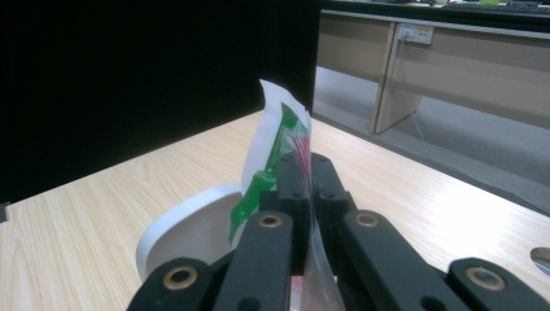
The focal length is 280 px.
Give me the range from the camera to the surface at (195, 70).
98.9 cm
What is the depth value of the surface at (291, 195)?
8.3 cm
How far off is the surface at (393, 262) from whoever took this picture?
5.6 cm
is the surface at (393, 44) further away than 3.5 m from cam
nope
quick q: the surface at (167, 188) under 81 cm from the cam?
yep
